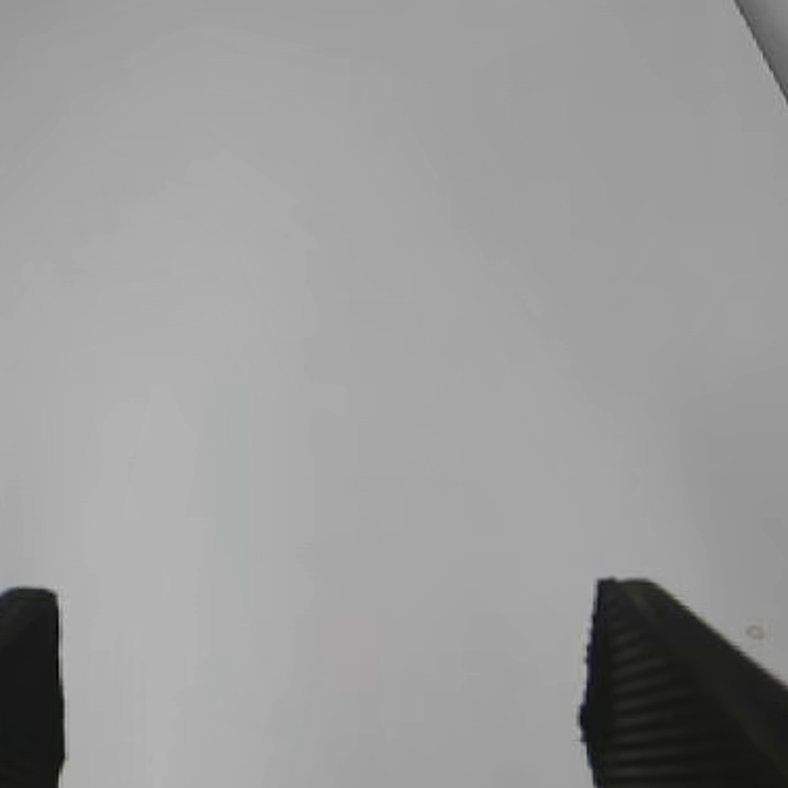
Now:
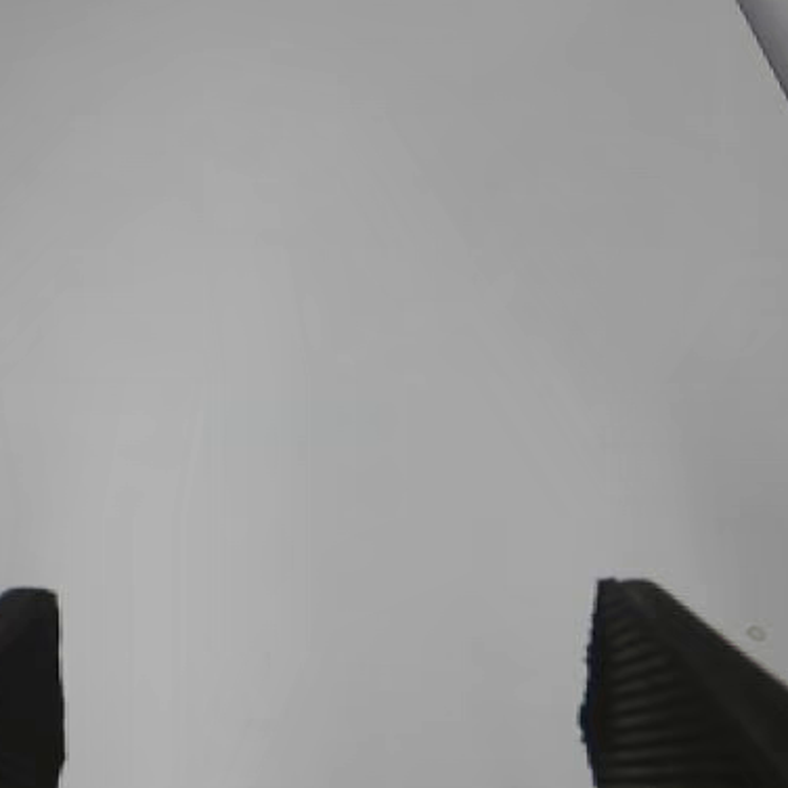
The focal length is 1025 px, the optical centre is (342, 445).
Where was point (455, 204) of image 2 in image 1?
[455, 205]
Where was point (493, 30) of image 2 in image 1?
[493, 32]
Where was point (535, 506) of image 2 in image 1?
[535, 506]
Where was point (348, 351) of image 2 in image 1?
[348, 351]
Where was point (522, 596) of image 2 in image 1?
[522, 596]
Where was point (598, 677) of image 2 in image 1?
on the gripper
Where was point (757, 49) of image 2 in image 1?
[756, 51]
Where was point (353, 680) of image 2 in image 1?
[353, 679]
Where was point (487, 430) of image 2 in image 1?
[486, 431]
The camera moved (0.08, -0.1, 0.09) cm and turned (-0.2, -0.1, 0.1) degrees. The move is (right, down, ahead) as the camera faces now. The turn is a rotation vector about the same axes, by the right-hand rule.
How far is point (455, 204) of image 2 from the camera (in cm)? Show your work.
Same point in image 1: (455, 205)
Lens distortion: small
Corrected for the turn = (455, 205) rotated by (0.2, 0.1, -0.1) degrees = (456, 201)
Parallax in y = 201 - 204 = -3 px, too small to triangulate
Depth by eye ≈ 52.6 cm
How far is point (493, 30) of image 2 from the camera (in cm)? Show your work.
Same point in image 1: (493, 32)
Lens distortion: small
Corrected for the turn = (493, 32) rotated by (0.2, 0.1, -0.1) degrees = (494, 27)
Parallax in y = 27 - 30 = -3 px, too small to triangulate
Depth by eye ≈ 62.0 cm
